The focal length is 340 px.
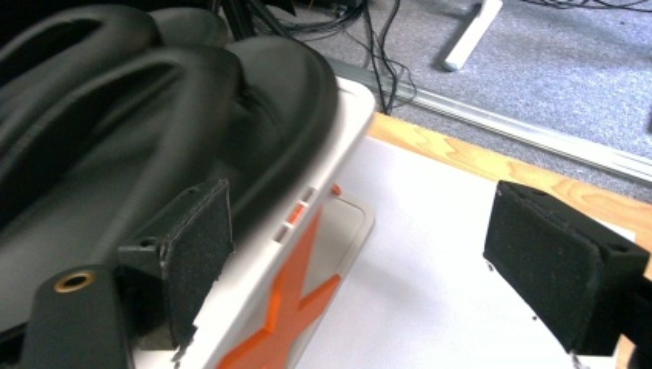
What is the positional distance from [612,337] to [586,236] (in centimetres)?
2.1

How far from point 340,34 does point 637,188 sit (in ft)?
4.087

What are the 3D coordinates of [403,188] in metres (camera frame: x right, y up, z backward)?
(0.087, -0.005, -0.371)

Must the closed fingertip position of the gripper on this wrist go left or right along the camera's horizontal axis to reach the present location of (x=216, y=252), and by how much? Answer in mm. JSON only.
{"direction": "left", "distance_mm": 37}

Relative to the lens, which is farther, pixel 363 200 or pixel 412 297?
pixel 363 200

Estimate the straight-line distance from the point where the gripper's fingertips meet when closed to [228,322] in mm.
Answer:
84

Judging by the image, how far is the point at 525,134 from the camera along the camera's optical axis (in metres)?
1.128

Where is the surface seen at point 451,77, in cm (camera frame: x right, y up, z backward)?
(49.8, 42.1, -131.8)

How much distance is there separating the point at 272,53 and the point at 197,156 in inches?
3.68

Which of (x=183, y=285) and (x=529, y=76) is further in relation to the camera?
(x=529, y=76)

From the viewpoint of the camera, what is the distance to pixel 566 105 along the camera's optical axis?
3.892 ft

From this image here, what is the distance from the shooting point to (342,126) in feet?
0.659

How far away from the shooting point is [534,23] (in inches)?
56.91

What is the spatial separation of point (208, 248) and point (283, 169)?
0.309 ft

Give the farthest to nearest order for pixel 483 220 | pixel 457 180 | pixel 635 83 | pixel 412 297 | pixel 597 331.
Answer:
pixel 635 83 > pixel 457 180 > pixel 483 220 > pixel 412 297 > pixel 597 331

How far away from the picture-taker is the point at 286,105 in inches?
7.40

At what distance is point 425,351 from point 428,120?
3.433 ft

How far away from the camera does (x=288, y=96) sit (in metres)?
0.191

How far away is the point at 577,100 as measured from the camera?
1.193m

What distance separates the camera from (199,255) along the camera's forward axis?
77mm

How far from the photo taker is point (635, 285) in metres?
0.062

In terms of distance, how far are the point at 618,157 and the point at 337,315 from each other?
1192 millimetres

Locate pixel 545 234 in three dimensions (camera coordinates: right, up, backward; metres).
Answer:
(0.050, -0.011, -0.075)

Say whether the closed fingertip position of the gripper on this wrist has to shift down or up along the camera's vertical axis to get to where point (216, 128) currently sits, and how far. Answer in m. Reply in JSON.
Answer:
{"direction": "up", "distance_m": 0.034}

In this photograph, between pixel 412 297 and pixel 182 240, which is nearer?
pixel 182 240

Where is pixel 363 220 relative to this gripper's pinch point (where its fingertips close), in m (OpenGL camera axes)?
(0.031, -0.031, -0.235)

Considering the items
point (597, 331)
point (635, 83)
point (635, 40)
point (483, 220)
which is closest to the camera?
point (597, 331)
